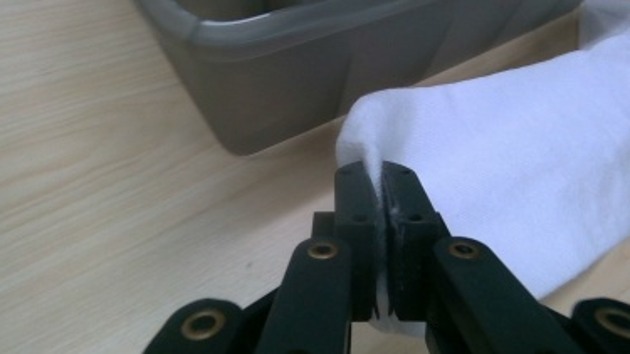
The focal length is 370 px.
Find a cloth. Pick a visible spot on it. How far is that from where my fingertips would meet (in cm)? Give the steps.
Where the fingertips would meet: at (368, 193), depth ≈ 11.4 cm
Cloth: at (546, 146), depth ≈ 15.0 cm
Forward = object depth − fingertip depth = 15.0 − 11.4 = 3.6 cm
Right of the fingertips ≈ 7.7 cm
Down from the fingertips ≈ -1.7 cm
Straight-line distance = √(forward² + right² + down²) = √(3.6² + 7.7² + (-1.7)²) = 8.7 cm
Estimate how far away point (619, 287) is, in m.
0.167
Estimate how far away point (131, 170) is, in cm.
16.0
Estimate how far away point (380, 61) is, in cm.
16.3
